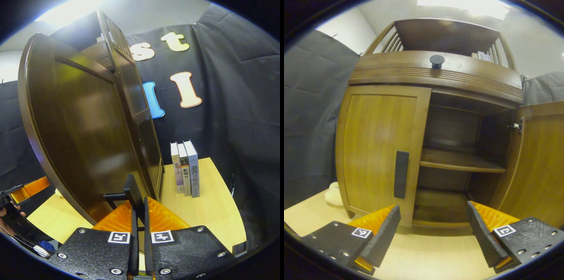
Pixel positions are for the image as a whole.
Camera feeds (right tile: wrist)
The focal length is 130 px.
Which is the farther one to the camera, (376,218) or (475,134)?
(475,134)

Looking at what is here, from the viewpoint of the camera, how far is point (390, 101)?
324 millimetres

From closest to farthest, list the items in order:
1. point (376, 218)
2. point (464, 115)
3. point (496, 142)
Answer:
1. point (376, 218)
2. point (496, 142)
3. point (464, 115)

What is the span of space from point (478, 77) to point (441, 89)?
0.398 ft

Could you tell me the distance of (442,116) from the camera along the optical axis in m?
0.646

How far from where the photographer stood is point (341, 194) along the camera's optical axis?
1.169ft

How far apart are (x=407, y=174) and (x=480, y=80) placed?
14.66 inches

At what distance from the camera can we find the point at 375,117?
1.077 ft

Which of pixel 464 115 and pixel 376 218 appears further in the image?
pixel 464 115

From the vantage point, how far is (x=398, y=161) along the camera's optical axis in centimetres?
32.0

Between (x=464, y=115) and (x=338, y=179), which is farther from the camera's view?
(x=464, y=115)

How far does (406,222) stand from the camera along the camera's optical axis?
0.357m

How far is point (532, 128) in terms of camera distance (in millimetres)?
223

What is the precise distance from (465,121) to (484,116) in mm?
111

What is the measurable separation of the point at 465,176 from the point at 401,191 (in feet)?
1.538

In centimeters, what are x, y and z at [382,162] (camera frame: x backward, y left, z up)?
(-33.9, 12.0, -7.5)

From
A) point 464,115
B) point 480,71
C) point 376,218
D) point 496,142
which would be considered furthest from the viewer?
point 464,115

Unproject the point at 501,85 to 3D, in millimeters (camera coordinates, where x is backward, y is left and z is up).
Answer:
(-284, -227, 187)

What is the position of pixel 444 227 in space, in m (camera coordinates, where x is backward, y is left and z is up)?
(-0.379, -0.080, -0.399)

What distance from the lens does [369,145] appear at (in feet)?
1.100

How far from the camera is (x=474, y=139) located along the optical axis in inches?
25.59

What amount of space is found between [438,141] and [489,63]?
48.9cm

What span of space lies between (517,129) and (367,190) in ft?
1.696
